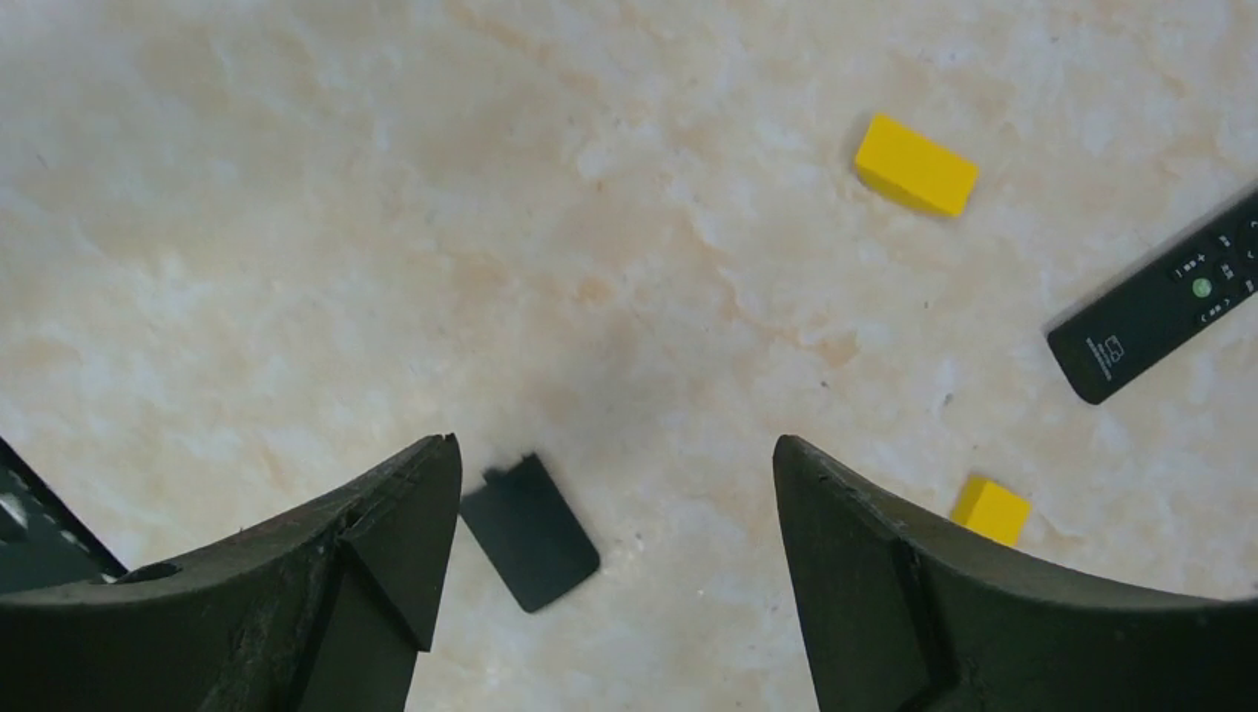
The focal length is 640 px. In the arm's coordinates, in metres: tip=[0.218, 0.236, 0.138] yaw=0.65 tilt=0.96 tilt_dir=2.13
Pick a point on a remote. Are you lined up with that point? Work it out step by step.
Remote: at (1199, 281)
Where the gripper would land, going straight down: (578, 433)
Offset right in the image ≈ 0.286 m
Offset up in the image ≈ 0.070 m
Image right, in the arm's axes = (cos(yaw), sin(yaw)) = (cos(0.65), sin(0.65)) = (0.796, 0.605)
Image up, in the arm's axes = (-sin(yaw), cos(yaw)) = (-0.605, 0.796)
Move = offset right × image right + offset up × image up = 0.286 × (0.796, 0.605) + 0.070 × (-0.605, 0.796) = (0.185, 0.229) m
New position = tip + move = (0.218, 0.236) + (0.185, 0.229) = (0.403, 0.465) m
Distance to move = √(0.185² + 0.229²) = 0.294 m
Lined up (within 0.02 m)? 0.294 ≥ 0.02, so no
